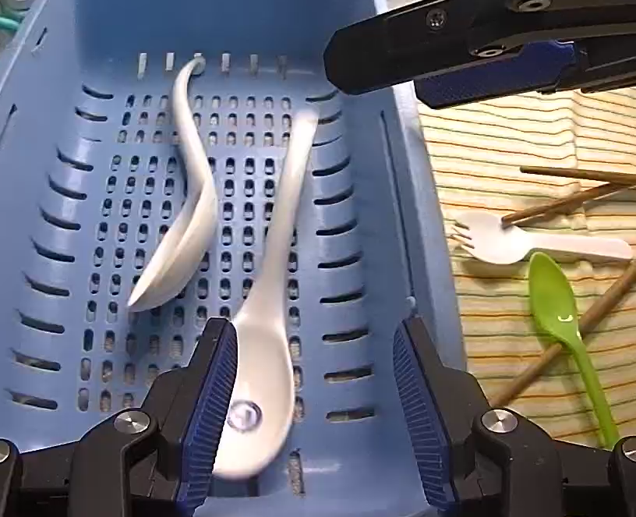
the white fork depth: 20.9 centimetres.
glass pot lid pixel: No glass pot lid in this image.
the green spoon distance to camera: 18.9 centimetres.
